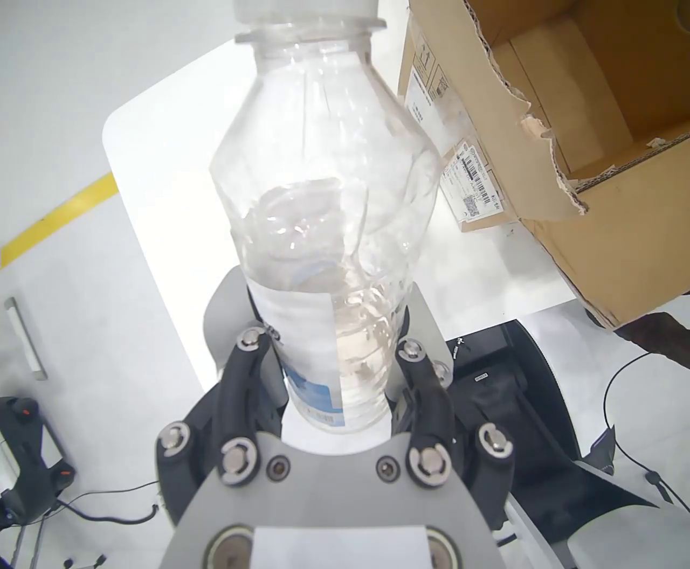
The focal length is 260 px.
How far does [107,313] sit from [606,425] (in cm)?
197.7

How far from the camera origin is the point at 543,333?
0.683m

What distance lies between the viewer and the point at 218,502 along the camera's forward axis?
52 mm

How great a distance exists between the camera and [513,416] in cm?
71.2

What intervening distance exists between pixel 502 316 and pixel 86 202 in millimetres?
1647

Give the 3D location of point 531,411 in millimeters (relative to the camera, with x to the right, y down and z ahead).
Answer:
(560, 357, 704)

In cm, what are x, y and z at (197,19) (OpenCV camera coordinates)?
(-56.4, -109.0, 95.2)

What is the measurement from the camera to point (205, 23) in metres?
0.952

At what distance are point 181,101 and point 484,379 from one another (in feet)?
3.334

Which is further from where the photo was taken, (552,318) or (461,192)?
(552,318)

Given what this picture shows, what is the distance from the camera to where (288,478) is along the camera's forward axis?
0.185 feet

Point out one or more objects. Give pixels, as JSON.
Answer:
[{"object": "clear plastic water bottle", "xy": [323, 206]}]

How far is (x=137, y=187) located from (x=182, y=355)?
3.123ft

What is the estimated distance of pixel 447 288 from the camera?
41.7 centimetres

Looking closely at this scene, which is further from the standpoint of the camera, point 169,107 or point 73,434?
point 73,434

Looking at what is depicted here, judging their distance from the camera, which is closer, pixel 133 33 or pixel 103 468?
pixel 133 33

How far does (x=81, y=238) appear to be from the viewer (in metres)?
1.147

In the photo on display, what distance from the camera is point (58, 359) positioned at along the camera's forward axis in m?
1.261
